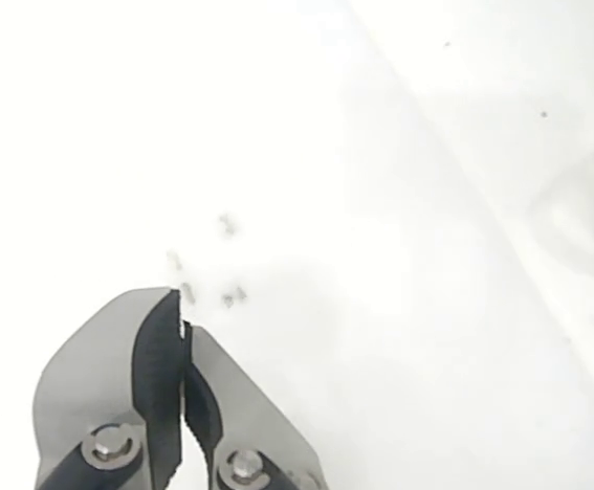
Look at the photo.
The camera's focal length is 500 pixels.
Question: Can you tell if the spot at pixel (x=43, y=30) is closer to the camera than the spot at pixel (x=359, y=480)? Answer yes or no.
Answer: No

Question: From this vantage point, how far off is the spot at pixel (x=561, y=157)? Use a full sentence.
Answer: The spot at pixel (x=561, y=157) appears at a camera distance of 0.190 meters.

Question: How far does the spot at pixel (x=466, y=318) lie from the point of view of this shot? Use a full sentence.
Answer: The spot at pixel (x=466, y=318) has a depth from the camera of 0.180 meters.

Question: the depth at the spot at pixel (x=569, y=223)? Use a full sentence.
Answer: The range from the camera to the spot at pixel (x=569, y=223) is 0.184 meters.

Question: Is the gap between the camera and the spot at pixel (x=386, y=182) smaller than 0.48 meters? Answer yes or no.
Answer: Yes

Question: Please give distance of the spot at pixel (x=359, y=480) from the spot at pixel (x=515, y=357). Use a full sentence.
Answer: The distance of the spot at pixel (x=359, y=480) from the spot at pixel (x=515, y=357) is about 0.066 meters.

Question: Measure the spot at pixel (x=569, y=223) to the spot at pixel (x=561, y=157), straight line. Use a full sentence.
Answer: As the crow flies, the spot at pixel (x=569, y=223) to the spot at pixel (x=561, y=157) is 0.023 meters.

Question: distance from camera to the spot at pixel (x=515, y=357)? Use a full sentence.
Answer: The spot at pixel (x=515, y=357) has a depth from the camera of 0.175 meters.

